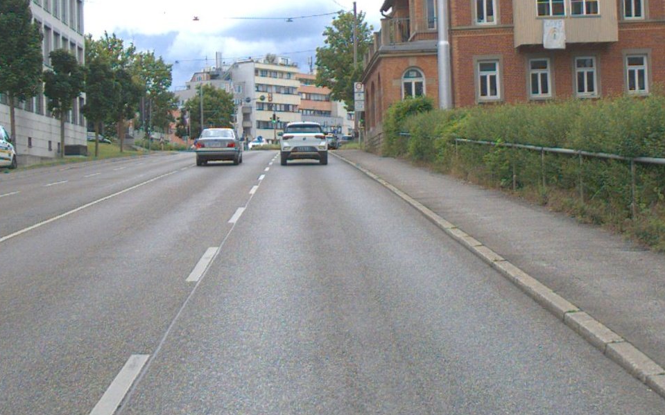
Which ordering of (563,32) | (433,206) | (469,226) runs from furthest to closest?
(563,32), (433,206), (469,226)

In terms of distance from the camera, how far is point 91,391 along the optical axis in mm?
6626

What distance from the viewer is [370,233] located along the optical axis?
611 inches

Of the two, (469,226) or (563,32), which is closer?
(469,226)

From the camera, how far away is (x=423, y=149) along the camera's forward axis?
35.8 metres

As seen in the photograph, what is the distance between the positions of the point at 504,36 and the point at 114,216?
114 feet

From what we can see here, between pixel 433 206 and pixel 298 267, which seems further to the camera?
pixel 433 206

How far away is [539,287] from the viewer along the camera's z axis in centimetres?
1005

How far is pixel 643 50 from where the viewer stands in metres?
50.6

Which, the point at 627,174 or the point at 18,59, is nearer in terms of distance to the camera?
the point at 627,174

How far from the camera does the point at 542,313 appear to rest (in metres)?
8.97

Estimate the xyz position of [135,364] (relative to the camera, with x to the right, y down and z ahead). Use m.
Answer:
(-1.24, 0.94, 7.11)

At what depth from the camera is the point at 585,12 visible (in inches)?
1939

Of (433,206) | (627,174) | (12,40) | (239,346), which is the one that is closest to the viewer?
(239,346)

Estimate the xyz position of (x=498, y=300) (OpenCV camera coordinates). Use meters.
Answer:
(1.44, 0.76, 9.78)

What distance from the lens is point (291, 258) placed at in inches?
501

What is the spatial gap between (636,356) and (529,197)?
12501 mm

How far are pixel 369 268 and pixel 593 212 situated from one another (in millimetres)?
4277

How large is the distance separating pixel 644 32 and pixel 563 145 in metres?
35.0

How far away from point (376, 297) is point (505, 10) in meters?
42.3

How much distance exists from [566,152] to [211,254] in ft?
22.9

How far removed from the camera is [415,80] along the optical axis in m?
50.5

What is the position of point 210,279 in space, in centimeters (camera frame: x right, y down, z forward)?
(-119, 67, 1100)
